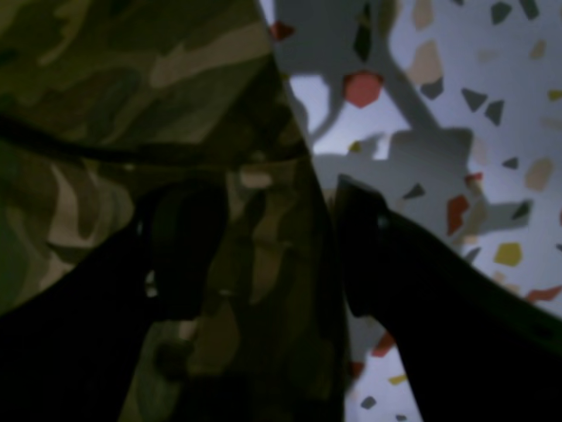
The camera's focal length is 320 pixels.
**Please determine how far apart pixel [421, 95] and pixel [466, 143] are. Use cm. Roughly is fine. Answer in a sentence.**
Taking depth into account, pixel [421, 95] and pixel [466, 143] are 3 cm apart.

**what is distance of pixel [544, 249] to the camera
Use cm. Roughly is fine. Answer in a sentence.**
Pixel [544, 249] is at a depth of 15 cm.

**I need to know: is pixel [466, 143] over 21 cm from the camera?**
No

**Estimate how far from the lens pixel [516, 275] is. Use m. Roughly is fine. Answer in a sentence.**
Pixel [516, 275] is at a depth of 0.15 m.

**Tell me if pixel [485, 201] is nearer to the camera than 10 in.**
Yes

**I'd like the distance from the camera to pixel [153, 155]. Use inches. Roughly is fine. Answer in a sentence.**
Pixel [153, 155] has a depth from the camera of 4 in.

